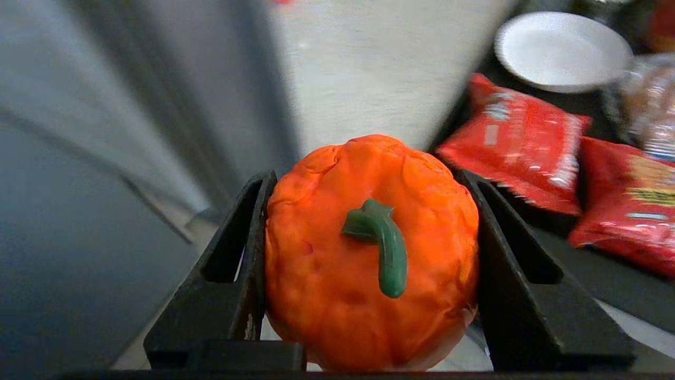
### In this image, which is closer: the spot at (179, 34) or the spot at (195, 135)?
spot at (179, 34)

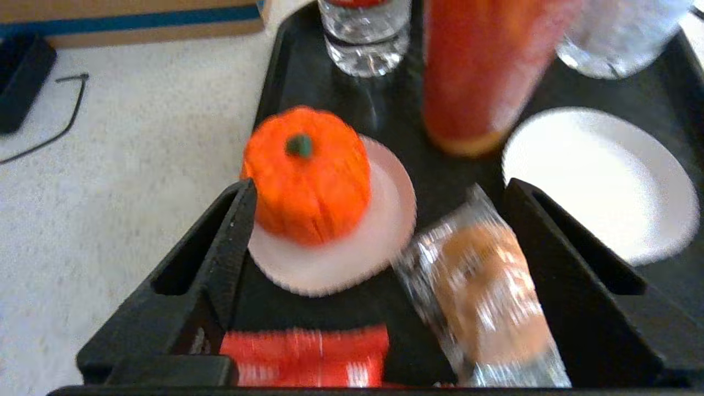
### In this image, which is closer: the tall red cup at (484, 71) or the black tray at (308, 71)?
tall red cup

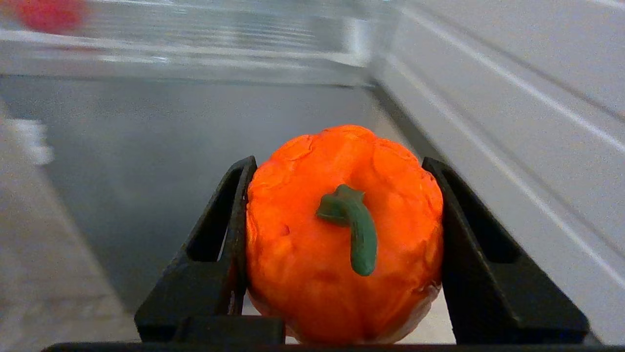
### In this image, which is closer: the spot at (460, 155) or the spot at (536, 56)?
spot at (536, 56)

